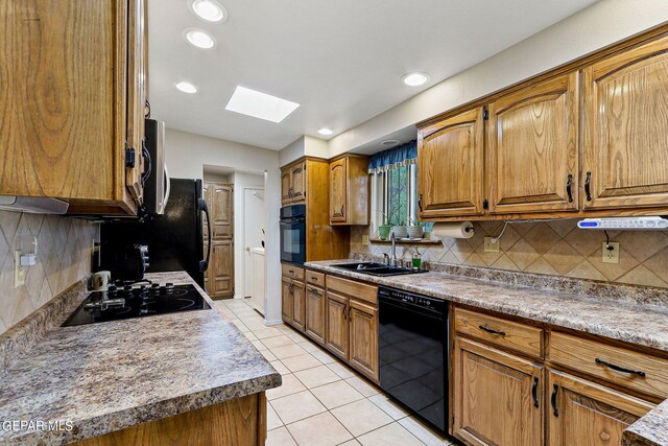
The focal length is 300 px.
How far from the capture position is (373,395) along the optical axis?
229cm

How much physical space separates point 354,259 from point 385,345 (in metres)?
1.47

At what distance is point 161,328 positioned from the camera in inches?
44.1

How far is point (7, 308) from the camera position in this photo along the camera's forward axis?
0.85m

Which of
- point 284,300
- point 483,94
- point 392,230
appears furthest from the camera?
point 284,300

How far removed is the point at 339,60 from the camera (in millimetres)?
2004

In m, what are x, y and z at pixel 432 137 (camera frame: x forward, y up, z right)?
(2.30, 0.65, 0.75)

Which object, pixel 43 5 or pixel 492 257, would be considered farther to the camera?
pixel 492 257

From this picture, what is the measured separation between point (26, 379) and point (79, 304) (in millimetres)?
936

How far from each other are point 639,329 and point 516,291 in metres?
0.67

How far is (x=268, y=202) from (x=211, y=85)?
1.80m

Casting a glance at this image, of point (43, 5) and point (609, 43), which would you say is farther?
point (609, 43)

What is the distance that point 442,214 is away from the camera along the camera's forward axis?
2217 mm

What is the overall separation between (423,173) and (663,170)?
130 centimetres

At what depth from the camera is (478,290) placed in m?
1.82

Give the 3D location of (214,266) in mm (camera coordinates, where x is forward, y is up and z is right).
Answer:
(5145, -751, -2048)

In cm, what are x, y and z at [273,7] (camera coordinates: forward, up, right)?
(155, 111, -31)

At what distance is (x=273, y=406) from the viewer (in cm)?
213

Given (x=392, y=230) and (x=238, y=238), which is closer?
(x=392, y=230)

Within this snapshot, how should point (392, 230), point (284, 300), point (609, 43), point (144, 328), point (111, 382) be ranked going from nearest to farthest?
1. point (111, 382)
2. point (144, 328)
3. point (609, 43)
4. point (392, 230)
5. point (284, 300)

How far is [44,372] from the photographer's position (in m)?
0.77

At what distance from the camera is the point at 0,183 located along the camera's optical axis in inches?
20.8

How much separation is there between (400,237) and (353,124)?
127 centimetres
